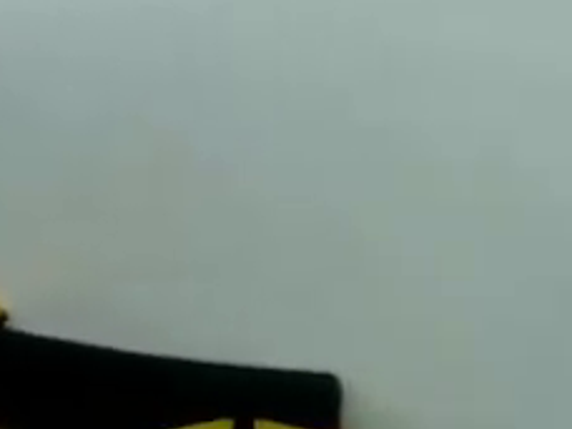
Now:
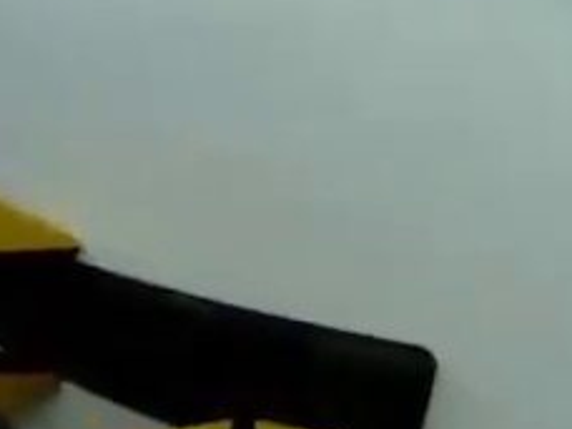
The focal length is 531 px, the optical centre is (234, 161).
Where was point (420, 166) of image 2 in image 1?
[294, 213]
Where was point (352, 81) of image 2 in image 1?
[227, 138]
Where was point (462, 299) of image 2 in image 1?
[347, 335]
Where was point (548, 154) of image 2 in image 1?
[419, 186]
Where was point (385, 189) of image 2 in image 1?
[263, 238]
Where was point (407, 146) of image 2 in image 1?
[281, 195]
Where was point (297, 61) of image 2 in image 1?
[177, 124]
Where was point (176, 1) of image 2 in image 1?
[74, 77]
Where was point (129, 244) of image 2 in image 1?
[54, 305]
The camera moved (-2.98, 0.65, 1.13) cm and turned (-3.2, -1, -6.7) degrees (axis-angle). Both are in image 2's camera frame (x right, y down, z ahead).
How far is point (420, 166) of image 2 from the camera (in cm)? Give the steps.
Same point in image 1: (294, 213)
Lens distortion: too large to triangulate
Depth ≈ 12.8 cm
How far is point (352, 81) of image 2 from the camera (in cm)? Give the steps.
Same point in image 1: (227, 138)
Lens distortion: small
Corrected for the turn = (227, 138) rotated by (3.2, 1, 6.7) degrees = (241, 108)
Parallax in x = 241 - 352 = -111 px
Pixels from centre = 241 - 234 = 7 px
Depth = (focal length · move right - pixels from centre · move ahead) / parallax = (531 · (-2.98) - 7 · 1.13) / (-111) = (-1582.38 - 7.91) / (-111) = -1590.29 / (-111) = 14.3 cm
